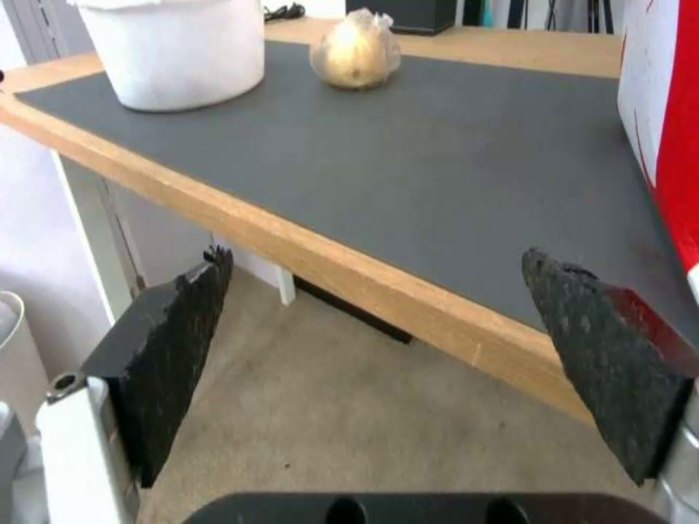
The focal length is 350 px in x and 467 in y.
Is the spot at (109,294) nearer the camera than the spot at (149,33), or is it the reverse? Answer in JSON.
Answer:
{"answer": "spot at (149,33)"}
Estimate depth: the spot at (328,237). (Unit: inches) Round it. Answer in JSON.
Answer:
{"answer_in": 11}
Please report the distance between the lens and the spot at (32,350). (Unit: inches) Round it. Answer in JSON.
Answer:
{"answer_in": 38}
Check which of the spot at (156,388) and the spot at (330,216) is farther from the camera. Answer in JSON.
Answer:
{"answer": "spot at (330,216)"}
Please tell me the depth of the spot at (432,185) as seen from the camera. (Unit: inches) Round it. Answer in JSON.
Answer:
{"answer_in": 12}
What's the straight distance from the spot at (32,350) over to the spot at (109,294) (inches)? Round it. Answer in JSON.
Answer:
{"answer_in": 8}
